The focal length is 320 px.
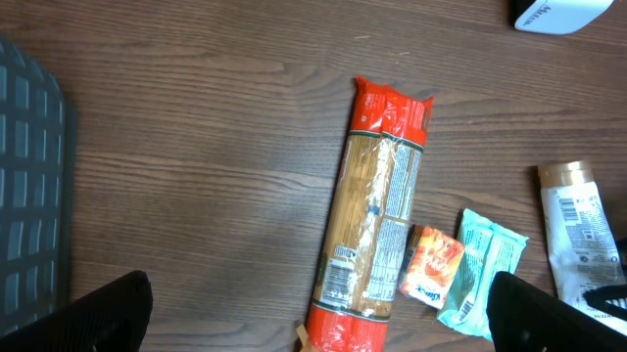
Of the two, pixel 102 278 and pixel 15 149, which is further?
pixel 102 278

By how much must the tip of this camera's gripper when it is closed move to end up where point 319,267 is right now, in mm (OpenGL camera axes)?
(6, -61, -239)

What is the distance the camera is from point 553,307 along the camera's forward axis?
69 mm

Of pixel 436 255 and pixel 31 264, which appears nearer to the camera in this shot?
pixel 31 264

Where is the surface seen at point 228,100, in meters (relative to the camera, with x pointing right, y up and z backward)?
(-0.095, 0.085, -0.348)

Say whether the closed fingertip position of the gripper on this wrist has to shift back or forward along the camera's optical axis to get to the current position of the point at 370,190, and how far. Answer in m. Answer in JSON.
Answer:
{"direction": "forward", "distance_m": 0.226}

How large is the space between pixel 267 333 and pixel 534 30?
0.486 meters

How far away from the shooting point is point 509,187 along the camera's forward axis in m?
0.383

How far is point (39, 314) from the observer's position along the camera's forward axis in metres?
0.265

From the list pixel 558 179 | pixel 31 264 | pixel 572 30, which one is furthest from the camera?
pixel 572 30

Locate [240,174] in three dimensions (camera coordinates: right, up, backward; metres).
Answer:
(-0.081, 0.003, -0.344)

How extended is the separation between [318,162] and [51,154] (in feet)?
0.821

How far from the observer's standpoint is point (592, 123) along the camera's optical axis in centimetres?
40.5

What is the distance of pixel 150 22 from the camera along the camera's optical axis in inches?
13.57

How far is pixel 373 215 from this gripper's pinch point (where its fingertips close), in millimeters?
231

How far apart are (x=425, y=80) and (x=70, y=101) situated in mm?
393

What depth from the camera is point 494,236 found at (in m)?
0.351

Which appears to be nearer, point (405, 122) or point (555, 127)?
point (405, 122)

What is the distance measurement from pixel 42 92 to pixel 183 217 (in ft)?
0.532

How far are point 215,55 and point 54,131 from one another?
17.0 centimetres

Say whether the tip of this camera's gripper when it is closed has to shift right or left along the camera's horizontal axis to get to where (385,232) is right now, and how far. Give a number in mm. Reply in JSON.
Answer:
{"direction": "right", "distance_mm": 72}

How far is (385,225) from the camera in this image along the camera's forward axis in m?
0.321

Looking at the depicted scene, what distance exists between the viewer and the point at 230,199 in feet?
1.116

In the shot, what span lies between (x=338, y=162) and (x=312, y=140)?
0.039 m

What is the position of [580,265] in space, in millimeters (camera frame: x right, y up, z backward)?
(295, -98, -350)

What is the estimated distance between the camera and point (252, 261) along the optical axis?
1.108ft

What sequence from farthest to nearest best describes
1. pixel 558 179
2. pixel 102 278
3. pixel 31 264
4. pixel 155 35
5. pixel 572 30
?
pixel 572 30 > pixel 558 179 > pixel 155 35 > pixel 102 278 > pixel 31 264
